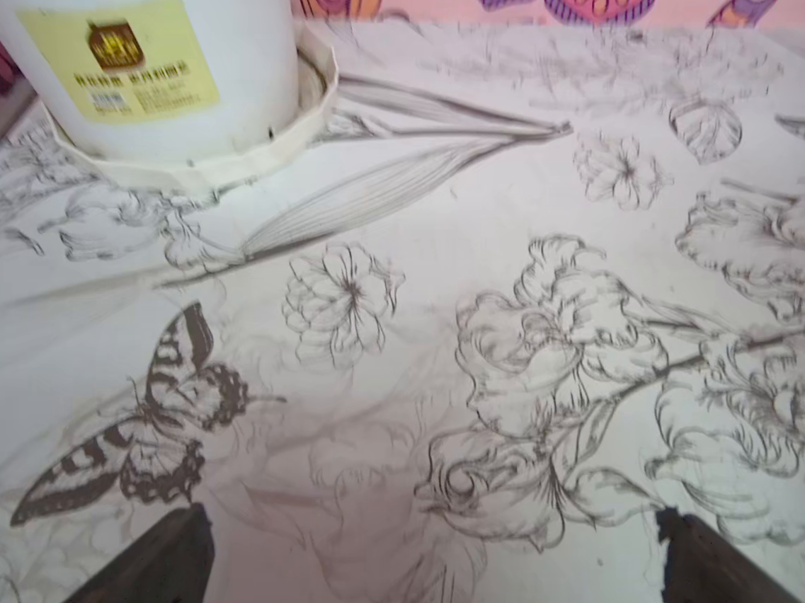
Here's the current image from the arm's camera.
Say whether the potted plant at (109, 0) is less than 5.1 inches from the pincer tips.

no

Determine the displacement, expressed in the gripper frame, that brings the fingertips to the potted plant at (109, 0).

left by 4.9 inches, up by 3.6 inches, forward by 5.6 inches

